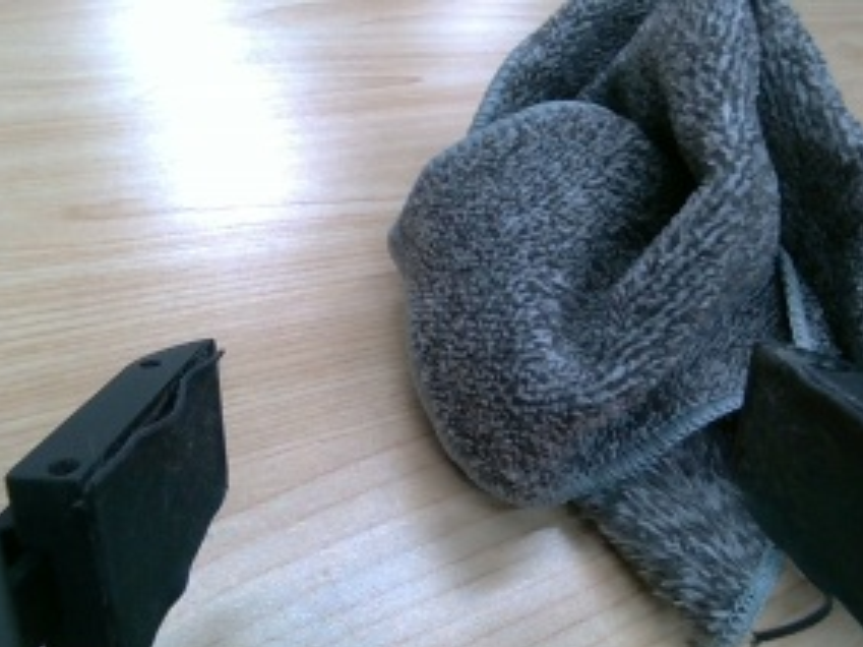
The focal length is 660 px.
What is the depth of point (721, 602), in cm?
13.4
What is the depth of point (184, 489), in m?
0.086
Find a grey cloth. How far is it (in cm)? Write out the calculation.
Position in the image: (654, 157)
Edges: (479, 486), (861, 127)
Apparent size = √((861 - 479)² + (486 - 127)²) = 524 px
True size ≈ 12.0 cm
Distance from the camera = focal length × true size / apparent size = 660 × 12.0 / 524 = 15.1 cm
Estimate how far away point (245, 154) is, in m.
0.219
